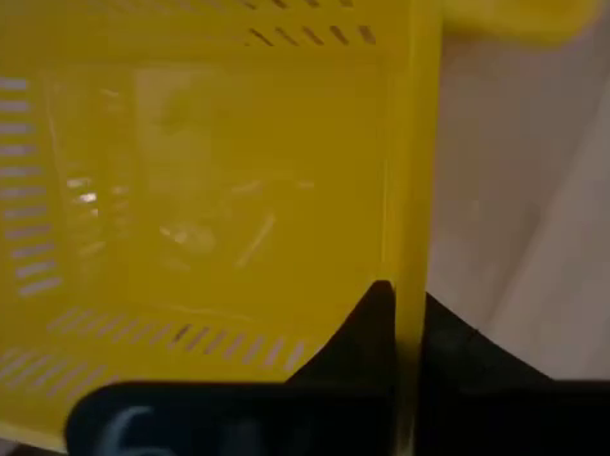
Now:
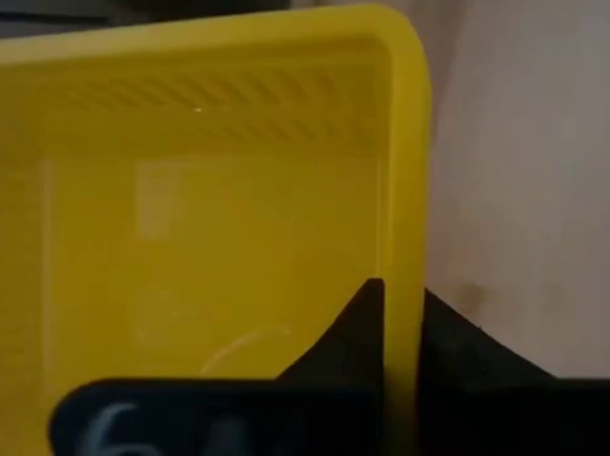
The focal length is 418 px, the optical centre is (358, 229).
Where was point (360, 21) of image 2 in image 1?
out of view
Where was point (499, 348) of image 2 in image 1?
on the gripper
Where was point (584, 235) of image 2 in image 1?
out of view
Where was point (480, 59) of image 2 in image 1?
out of view
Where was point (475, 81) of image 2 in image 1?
out of view
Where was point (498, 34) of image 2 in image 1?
out of view
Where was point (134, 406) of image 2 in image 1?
on the gripper
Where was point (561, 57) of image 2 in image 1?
out of view
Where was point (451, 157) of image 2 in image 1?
out of view
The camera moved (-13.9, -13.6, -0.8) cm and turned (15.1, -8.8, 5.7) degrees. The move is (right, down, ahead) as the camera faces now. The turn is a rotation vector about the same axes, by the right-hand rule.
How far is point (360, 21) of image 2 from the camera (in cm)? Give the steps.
Same point in image 1: out of view, so can't triangulate
Estimated depth ≈ 7.7 cm
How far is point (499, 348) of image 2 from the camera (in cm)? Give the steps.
Same point in image 1: it moves with the camera, so can't triangulate
Estimated depth ≈ 7.0 cm
